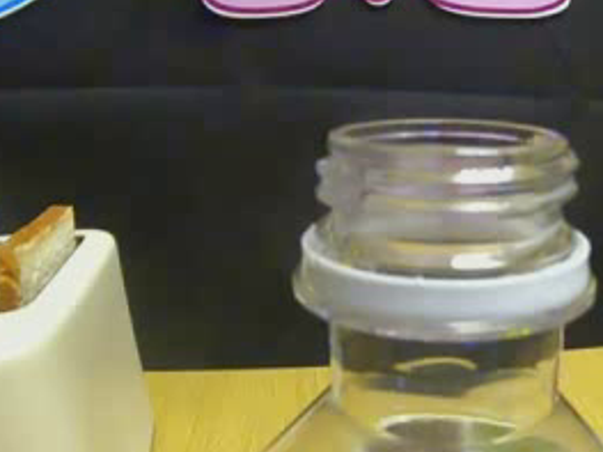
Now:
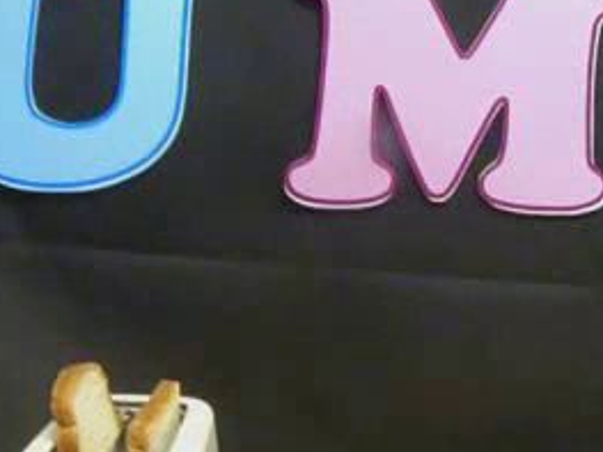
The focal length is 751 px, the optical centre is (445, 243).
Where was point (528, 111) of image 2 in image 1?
out of view
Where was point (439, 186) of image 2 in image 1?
out of view
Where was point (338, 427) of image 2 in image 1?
[280, 278]
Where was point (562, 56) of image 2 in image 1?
out of view
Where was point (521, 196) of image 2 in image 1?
out of view
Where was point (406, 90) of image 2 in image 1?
out of view
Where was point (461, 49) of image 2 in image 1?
out of view
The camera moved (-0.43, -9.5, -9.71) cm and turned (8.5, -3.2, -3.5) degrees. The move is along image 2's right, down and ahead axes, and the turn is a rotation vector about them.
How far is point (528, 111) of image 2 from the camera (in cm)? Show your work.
Match in image 1: out of view, so can't triangulate
Depth by eye ≈ 78.0 cm
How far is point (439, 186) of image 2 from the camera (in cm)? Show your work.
Match in image 1: out of view, so can't triangulate
Depth by eye ≈ 76.4 cm
